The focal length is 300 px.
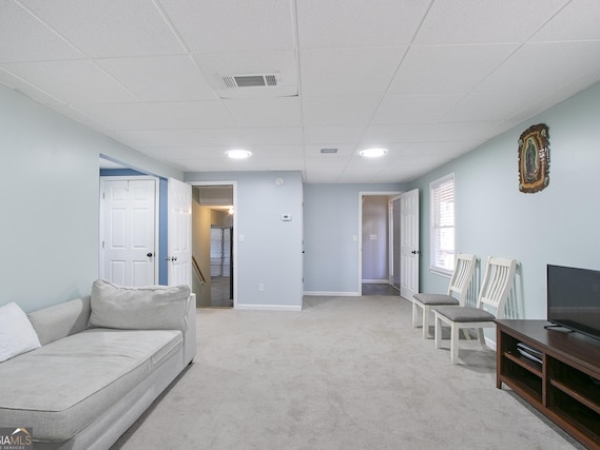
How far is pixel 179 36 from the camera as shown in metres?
1.59

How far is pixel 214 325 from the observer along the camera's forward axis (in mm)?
4183

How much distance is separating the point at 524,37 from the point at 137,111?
2.73 meters

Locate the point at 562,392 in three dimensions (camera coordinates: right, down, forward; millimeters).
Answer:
(1724, 1100, 1966)

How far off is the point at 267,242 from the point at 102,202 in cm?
255

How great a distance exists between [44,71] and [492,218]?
13.6 feet

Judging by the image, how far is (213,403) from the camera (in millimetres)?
2258

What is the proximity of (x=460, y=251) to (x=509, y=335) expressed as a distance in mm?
1890

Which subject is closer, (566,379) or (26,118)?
(566,379)

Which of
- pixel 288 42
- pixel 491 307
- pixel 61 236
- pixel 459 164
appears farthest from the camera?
pixel 459 164

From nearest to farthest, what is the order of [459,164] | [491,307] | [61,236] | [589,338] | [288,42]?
1. [288,42]
2. [589,338]
3. [61,236]
4. [491,307]
5. [459,164]

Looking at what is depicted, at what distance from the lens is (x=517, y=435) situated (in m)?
1.87

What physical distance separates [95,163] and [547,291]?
4.18m

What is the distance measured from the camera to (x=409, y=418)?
206 cm

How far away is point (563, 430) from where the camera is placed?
1.92m

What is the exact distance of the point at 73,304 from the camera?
2.57 m

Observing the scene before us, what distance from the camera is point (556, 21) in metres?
1.46

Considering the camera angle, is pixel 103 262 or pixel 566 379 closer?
pixel 566 379

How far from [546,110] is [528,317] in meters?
1.84

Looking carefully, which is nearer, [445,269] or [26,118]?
[26,118]

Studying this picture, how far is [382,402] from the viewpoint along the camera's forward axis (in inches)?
89.1

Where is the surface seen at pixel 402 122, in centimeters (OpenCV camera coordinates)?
(96, -96, 281)

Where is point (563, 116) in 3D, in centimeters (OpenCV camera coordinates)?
(210, -87, 239)
